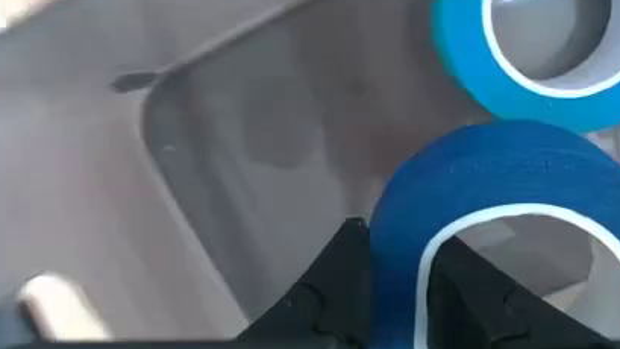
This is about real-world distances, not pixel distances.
The distance of the point at (573, 6) from the point at (400, 314) is about 105 mm.
In this image, the depth of the point at (349, 25) is roughly 148 mm.
From the viewpoint of this photo, the point at (132, 22) is 158 mm away.
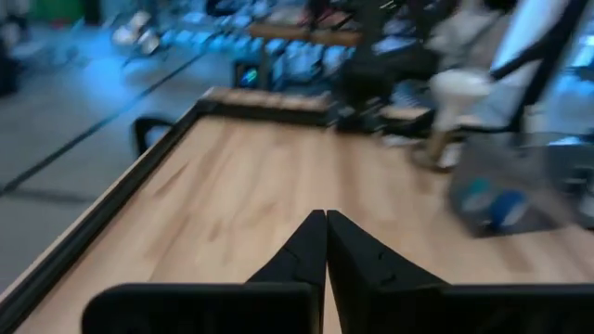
The distance of the point at (160, 263) from the point at (338, 169) is about 337 mm.
In this image, the depth of the point at (338, 169) is roughly 566 mm.
From the viewpoint of this photo, the point at (173, 19) is 4231 mm away.
